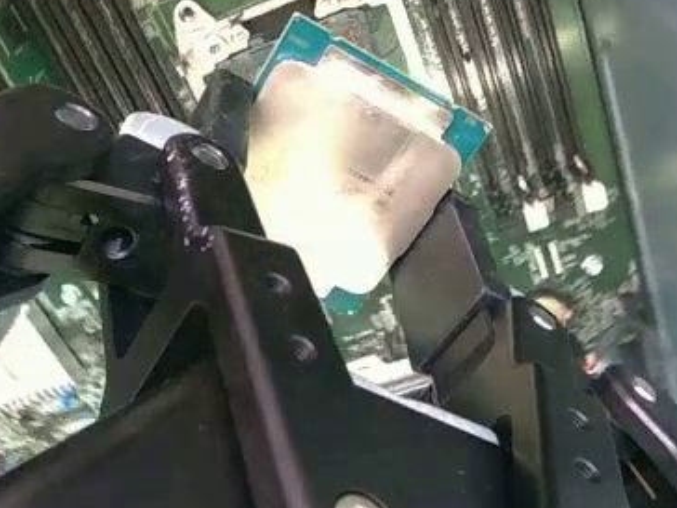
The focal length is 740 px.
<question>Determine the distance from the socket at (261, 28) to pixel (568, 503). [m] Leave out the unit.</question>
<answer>0.191</answer>
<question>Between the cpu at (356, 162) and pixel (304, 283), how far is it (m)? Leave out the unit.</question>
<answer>0.057</answer>
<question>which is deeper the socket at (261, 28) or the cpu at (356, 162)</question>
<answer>socket</answer>
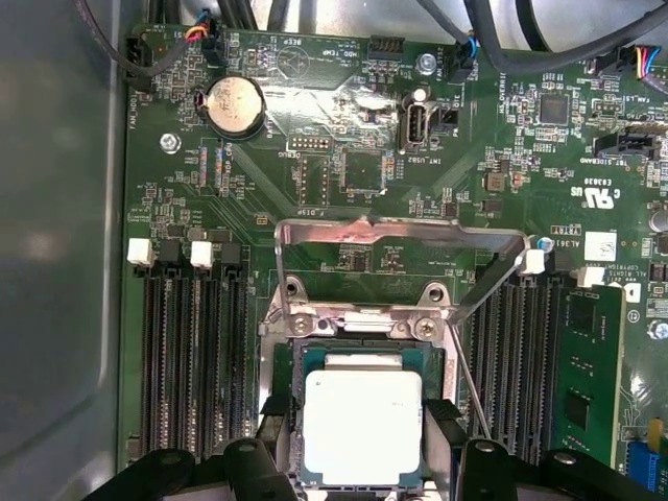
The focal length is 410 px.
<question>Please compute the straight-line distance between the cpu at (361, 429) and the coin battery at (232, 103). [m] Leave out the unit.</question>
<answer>0.126</answer>
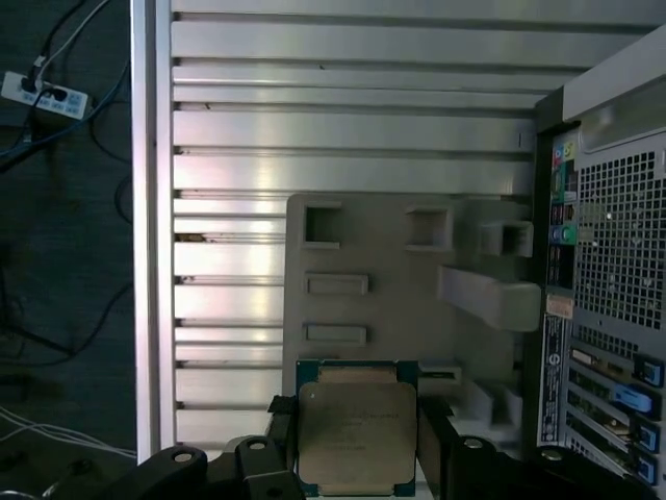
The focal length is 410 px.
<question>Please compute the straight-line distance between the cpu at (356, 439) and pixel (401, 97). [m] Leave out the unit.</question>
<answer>0.318</answer>
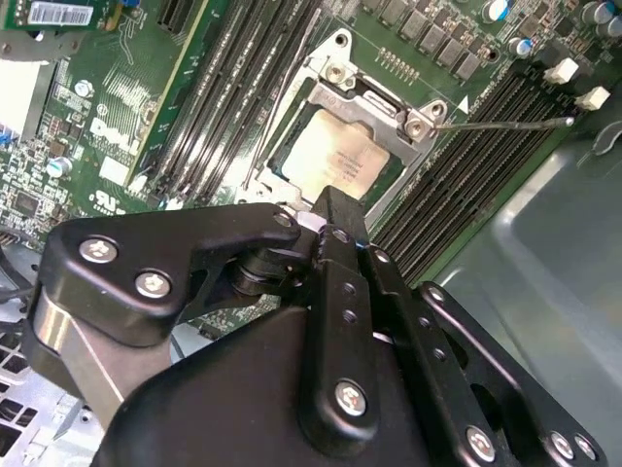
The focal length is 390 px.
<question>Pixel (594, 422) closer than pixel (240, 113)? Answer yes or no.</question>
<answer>Yes.</answer>
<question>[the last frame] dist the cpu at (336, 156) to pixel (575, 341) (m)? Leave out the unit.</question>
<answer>0.125</answer>
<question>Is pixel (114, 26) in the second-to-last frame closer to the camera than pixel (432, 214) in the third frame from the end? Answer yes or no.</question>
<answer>No.</answer>
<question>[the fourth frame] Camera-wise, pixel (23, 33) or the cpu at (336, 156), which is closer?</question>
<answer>pixel (23, 33)</answer>
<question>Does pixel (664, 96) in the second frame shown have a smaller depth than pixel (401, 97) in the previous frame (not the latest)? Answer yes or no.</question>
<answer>Yes.</answer>
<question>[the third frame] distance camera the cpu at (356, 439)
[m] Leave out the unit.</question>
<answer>0.142</answer>
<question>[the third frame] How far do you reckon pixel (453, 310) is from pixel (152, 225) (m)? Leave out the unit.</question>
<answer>0.290</answer>
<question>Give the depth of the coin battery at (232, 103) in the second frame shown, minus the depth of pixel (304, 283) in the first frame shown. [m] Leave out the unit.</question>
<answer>0.061</answer>
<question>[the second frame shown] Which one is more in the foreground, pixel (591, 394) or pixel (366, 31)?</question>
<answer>pixel (591, 394)</answer>
